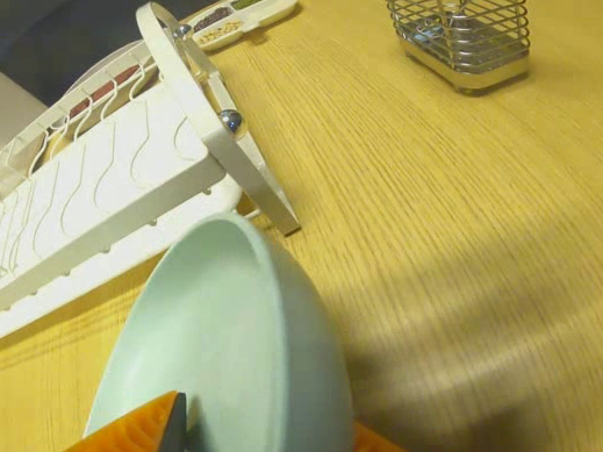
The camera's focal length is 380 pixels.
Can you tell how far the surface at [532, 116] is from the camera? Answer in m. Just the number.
0.205
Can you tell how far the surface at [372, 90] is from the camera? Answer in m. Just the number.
0.274
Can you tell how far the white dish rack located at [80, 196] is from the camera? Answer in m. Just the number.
0.337
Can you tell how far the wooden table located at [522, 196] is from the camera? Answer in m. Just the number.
0.177
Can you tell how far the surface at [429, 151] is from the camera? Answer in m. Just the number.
0.219
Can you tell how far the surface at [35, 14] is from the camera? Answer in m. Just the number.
0.501
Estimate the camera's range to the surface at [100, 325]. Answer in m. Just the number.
0.228
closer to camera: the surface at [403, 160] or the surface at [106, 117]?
surface at [403, 160]
